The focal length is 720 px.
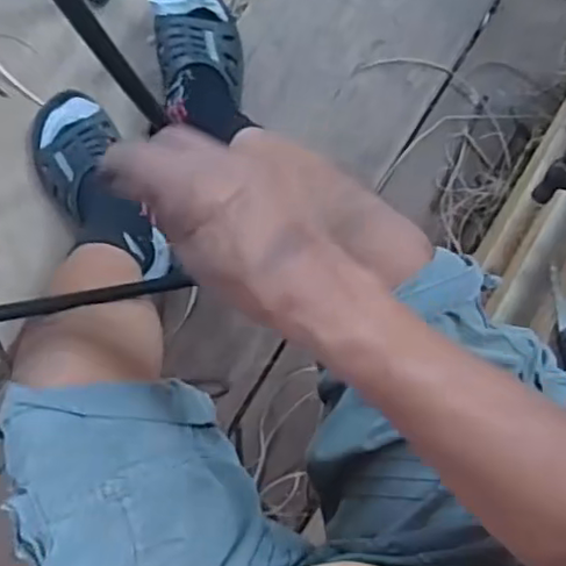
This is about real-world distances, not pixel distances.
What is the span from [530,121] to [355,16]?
0.257 meters

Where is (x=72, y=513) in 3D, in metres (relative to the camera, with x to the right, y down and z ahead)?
(-0.122, 0.137, 0.436)

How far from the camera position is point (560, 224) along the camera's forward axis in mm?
635

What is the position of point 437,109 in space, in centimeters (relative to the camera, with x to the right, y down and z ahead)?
(19.7, -21.6, 88.5)

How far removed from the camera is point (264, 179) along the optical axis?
341mm

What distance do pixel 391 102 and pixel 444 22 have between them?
0.122 metres

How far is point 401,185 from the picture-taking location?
2.890 feet

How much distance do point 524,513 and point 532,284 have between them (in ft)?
1.077

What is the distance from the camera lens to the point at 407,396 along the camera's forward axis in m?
0.341

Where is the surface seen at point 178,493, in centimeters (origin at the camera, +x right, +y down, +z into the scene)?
(-6.5, 13.5, 46.7)

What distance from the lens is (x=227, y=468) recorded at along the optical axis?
21.05 inches

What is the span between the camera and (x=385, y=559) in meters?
0.470

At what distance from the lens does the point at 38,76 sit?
0.892 metres

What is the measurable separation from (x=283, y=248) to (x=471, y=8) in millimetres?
673

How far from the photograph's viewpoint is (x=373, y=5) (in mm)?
876

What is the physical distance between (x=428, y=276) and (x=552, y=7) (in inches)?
22.28

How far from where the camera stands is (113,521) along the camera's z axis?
0.437 metres

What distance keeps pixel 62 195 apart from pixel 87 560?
0.513m
